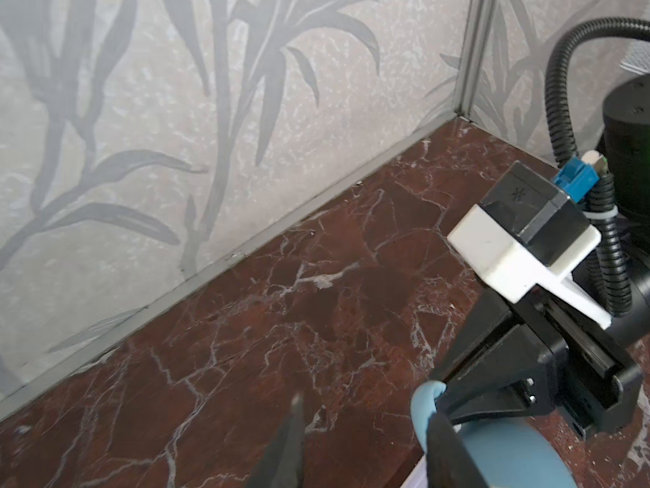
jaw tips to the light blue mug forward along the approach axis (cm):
4.1
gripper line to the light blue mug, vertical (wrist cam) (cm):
down: 8.4
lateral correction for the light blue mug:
right
